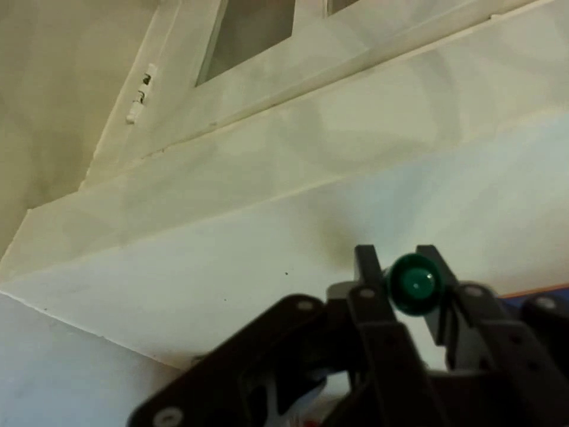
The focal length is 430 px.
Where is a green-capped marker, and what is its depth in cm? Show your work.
Pixel: (414, 276)
Edge pixels: (401, 257), (428, 312)
Size in pixels = √((428 − 401)² + (312 − 257)²) = 61 px
Physical size ≈ 2.0 cm
Distance from the camera = focal length × physical size / size in pixels = 430 × 2.0 / 61 = 14.1 cm
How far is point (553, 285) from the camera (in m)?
0.255
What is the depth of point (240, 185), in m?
0.208
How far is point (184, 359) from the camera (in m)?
0.377
